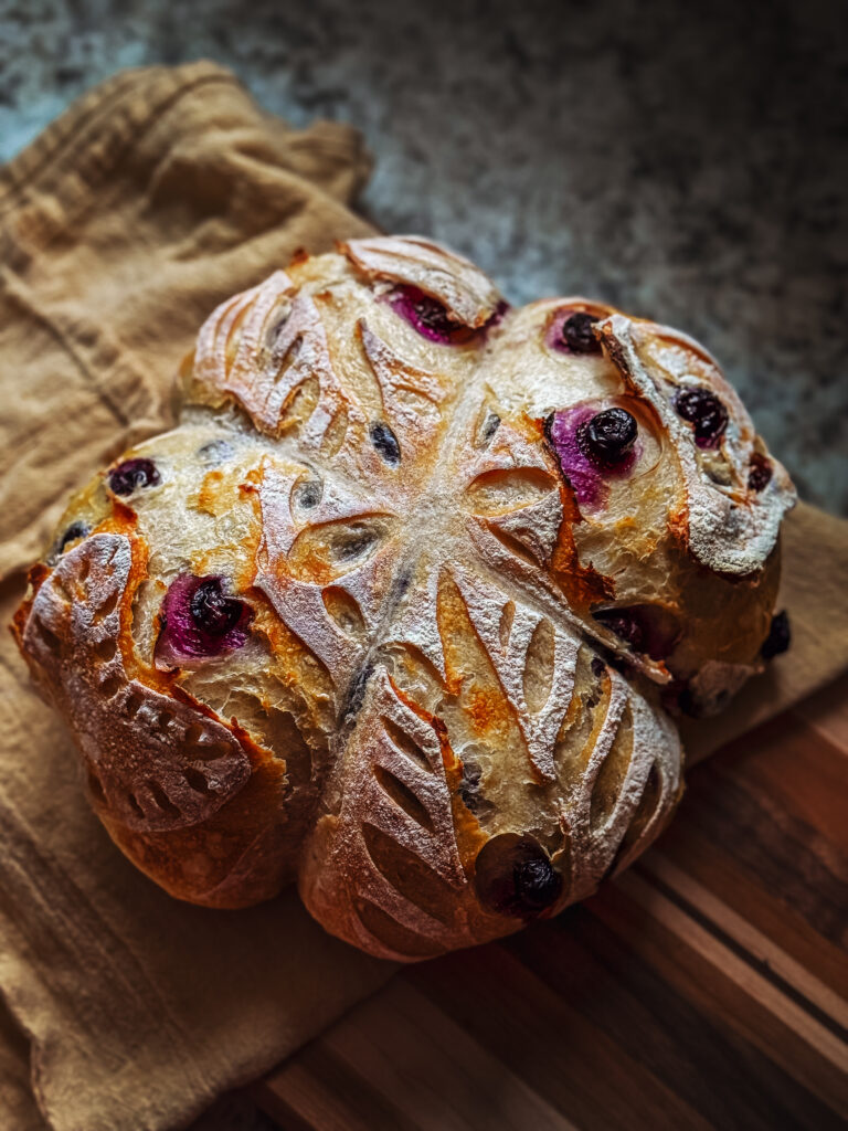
The round bread loaf at (412, 600) lies at roughly 41.4 cm from the camera.
The round bread loaf at (412, 600) has a width of 20.5 cm.
